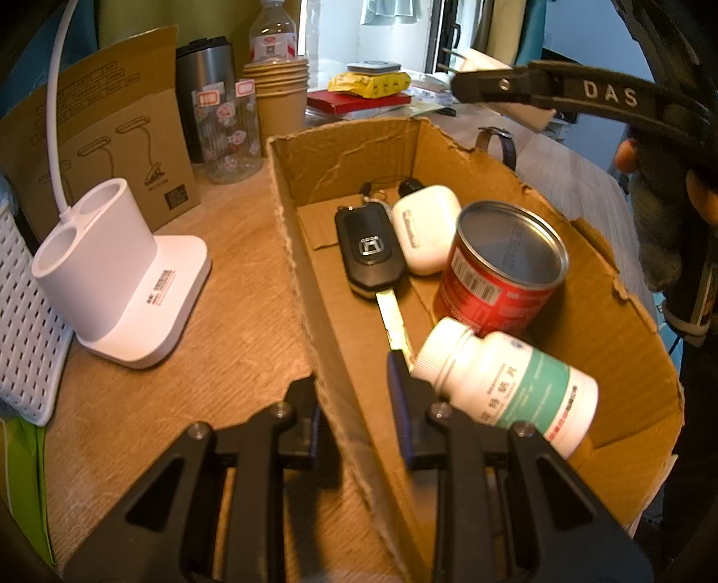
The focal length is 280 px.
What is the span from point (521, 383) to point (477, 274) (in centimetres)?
4.5

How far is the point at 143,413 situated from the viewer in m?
0.103

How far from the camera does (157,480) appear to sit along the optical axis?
43 millimetres

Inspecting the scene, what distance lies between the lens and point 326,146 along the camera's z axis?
18.2 cm

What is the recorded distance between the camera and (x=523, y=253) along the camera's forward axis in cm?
9.8

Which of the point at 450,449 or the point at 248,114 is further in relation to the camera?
the point at 248,114

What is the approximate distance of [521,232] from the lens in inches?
4.16

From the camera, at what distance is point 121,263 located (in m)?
0.124

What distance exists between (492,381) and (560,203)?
306 millimetres

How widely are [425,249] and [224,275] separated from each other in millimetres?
128

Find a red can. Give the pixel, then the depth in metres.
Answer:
[498,274], 0.091 metres

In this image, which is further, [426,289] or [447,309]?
[426,289]

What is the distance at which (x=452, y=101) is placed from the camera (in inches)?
19.67

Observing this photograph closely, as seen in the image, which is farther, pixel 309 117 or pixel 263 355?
pixel 309 117

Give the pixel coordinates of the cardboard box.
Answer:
[606,287]

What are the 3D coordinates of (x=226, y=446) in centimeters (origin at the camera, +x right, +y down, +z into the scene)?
(-3.8, 4.6, 6.4)

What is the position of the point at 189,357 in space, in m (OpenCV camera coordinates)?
(-0.093, 0.038, 0.128)

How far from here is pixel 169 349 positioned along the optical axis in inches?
4.93

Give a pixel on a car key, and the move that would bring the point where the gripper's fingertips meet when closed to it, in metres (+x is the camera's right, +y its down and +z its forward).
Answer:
(370,251), offset (0.008, -0.055, 0.022)

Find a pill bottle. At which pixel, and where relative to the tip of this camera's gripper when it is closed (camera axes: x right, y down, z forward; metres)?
(507, 381), offset (0.054, -0.002, -0.047)

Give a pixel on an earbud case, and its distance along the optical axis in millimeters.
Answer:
[424, 229], 155 millimeters

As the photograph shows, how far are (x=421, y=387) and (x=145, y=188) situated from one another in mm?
245
